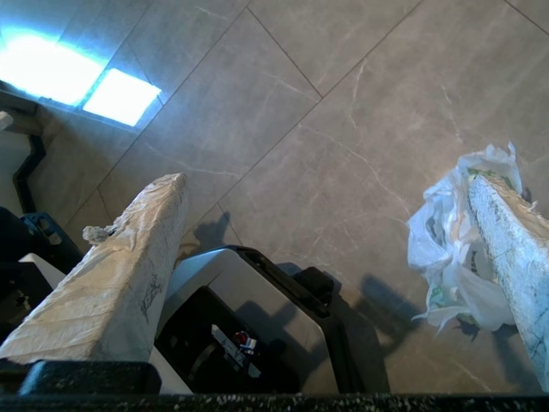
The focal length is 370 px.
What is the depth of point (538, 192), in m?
0.71
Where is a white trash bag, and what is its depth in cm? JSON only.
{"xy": [447, 256], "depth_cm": 45.1}
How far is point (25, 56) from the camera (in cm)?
174.6
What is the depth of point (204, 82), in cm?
116.8
